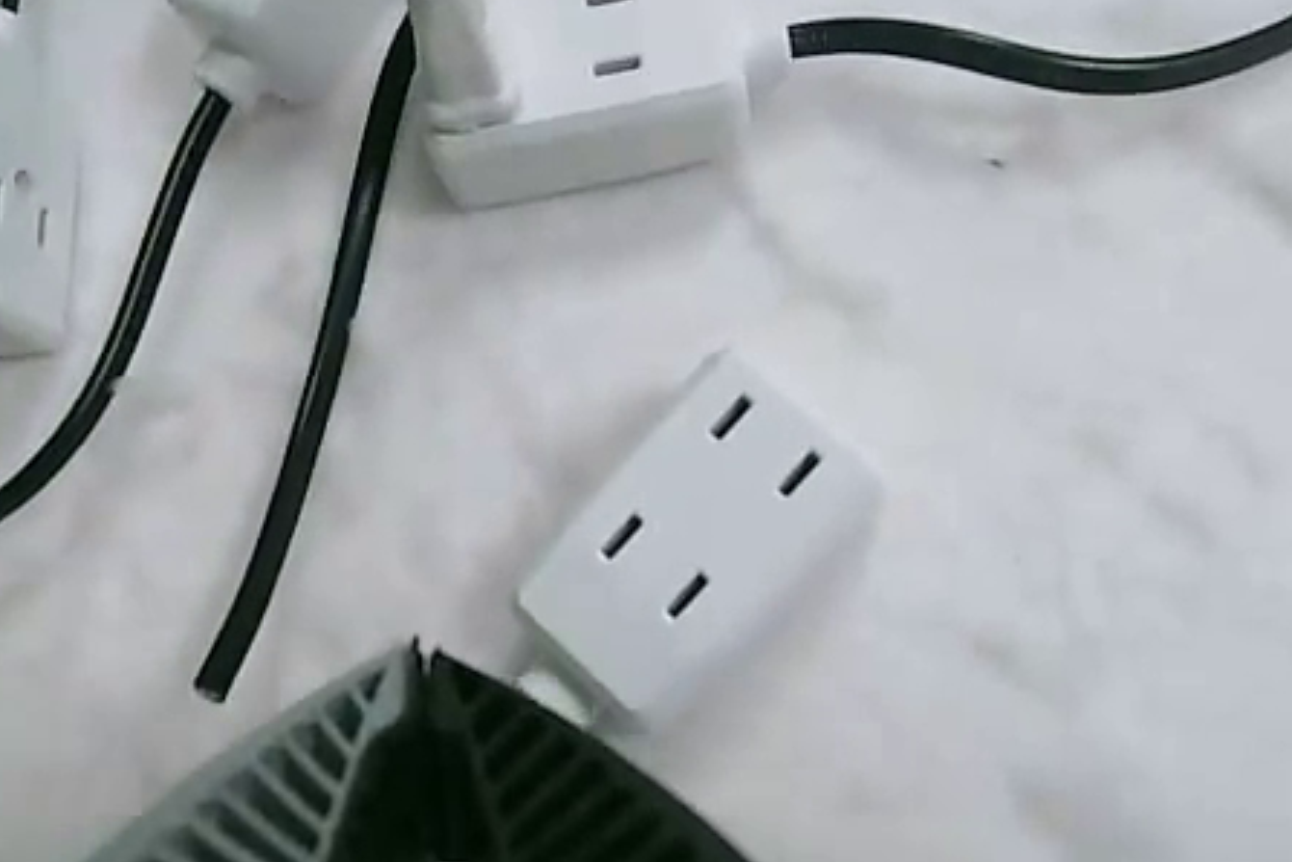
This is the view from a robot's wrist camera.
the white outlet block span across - 3.0 centimetres
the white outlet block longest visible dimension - 4.8 centimetres
